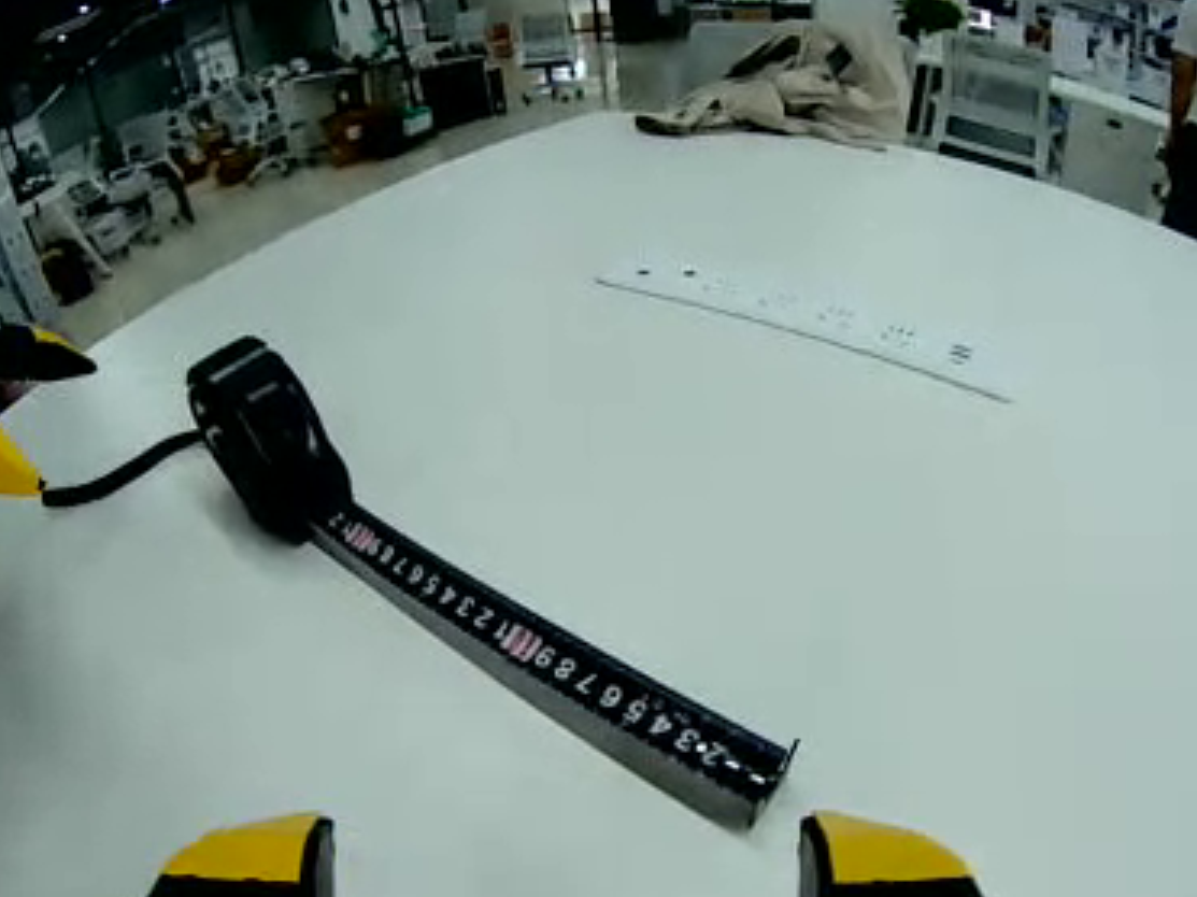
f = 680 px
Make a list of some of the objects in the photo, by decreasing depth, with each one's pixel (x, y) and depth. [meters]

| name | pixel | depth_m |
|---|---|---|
| white office chair | [546, 40] | 5.153 |
| white office chair | [995, 104] | 2.097 |
| beige cloth | [808, 79] | 0.856 |
| white ruler | [908, 343] | 0.385 |
| black tape measure | [253, 414] | 0.275 |

